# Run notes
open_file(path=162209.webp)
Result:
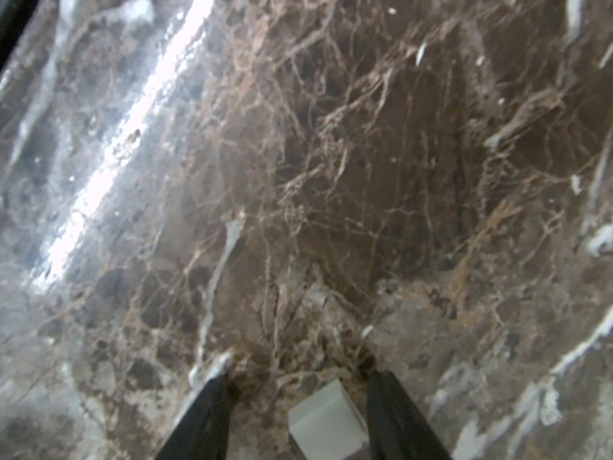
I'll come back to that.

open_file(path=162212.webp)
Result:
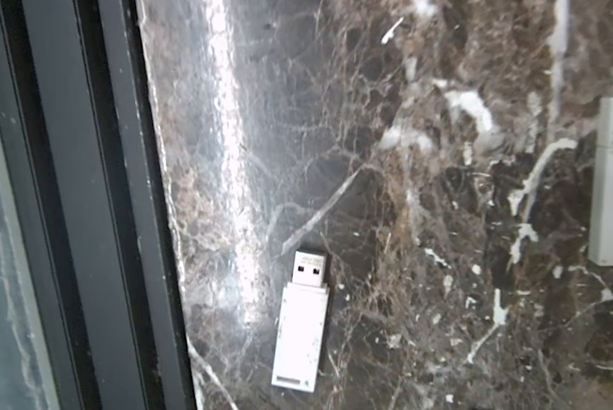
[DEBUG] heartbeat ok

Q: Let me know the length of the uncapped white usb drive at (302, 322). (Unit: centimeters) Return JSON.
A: {"answer_cm": 5.6}
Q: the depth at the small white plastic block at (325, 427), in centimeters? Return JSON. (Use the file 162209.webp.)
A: {"answer_cm": 9.7}
